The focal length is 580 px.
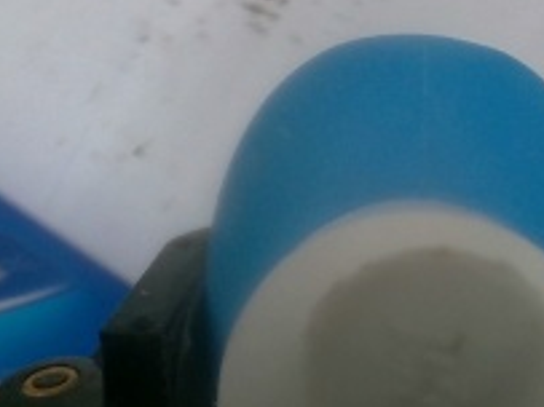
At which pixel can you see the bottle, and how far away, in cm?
[422,360], 5.9 cm

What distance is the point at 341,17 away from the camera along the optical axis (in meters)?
0.38

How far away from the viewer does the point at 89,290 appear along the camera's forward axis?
15.50 inches

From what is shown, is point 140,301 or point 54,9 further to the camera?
point 54,9

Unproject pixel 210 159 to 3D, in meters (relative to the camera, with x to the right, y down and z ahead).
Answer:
(-0.041, -0.030, 0.408)

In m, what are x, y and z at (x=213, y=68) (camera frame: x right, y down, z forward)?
(-0.038, -0.091, 0.401)

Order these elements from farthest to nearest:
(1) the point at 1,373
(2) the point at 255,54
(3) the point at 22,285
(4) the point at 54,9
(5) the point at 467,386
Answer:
1. (4) the point at 54,9
2. (2) the point at 255,54
3. (3) the point at 22,285
4. (1) the point at 1,373
5. (5) the point at 467,386

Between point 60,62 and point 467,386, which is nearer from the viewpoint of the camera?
point 467,386

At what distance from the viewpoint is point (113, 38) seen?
16.28 inches

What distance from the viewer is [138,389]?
0.07 m

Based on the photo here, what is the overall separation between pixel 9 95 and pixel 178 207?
14.5cm

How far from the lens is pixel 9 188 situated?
1.448 feet

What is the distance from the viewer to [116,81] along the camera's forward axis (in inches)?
16.38

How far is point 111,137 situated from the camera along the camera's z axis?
42.1 centimetres

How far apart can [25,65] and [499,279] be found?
43.2 centimetres

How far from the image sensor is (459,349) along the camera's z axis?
58mm

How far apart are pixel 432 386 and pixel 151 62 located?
38.1 cm
